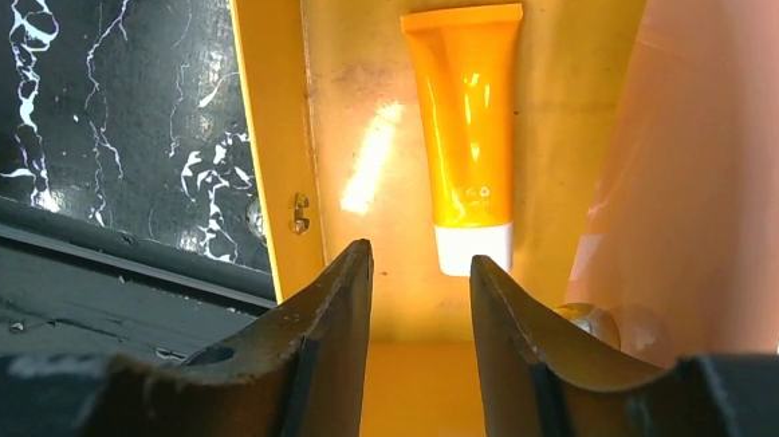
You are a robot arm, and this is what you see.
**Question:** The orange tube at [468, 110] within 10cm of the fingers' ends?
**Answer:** yes

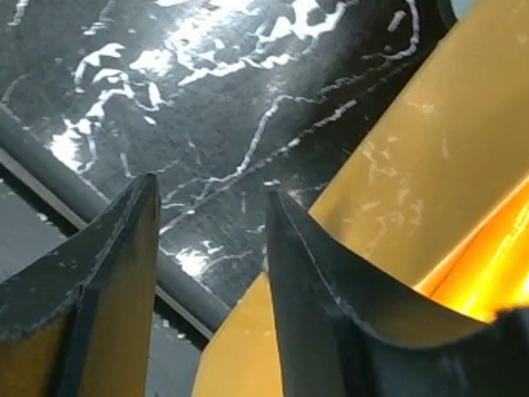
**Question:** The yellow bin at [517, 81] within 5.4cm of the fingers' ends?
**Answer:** no

